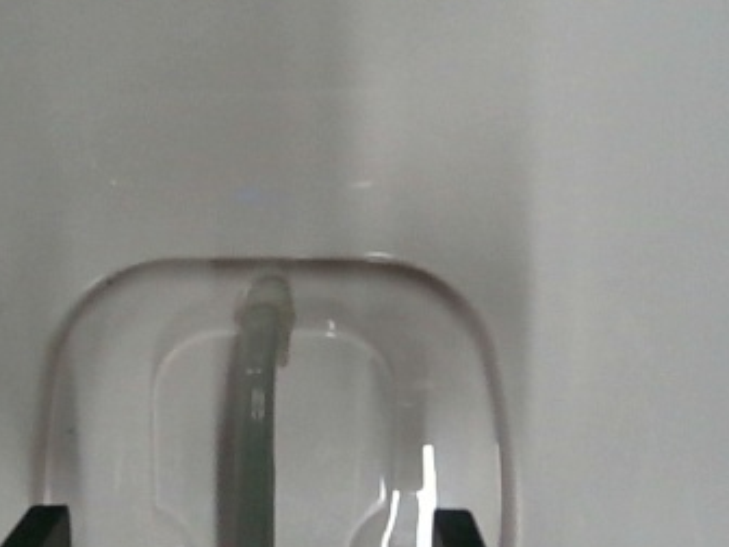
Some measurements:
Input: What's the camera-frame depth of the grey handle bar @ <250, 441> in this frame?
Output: About 16.8 centimetres
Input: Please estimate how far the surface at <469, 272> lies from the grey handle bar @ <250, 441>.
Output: About 5.5 centimetres
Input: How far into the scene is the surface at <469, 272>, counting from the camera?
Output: About 16.5 centimetres
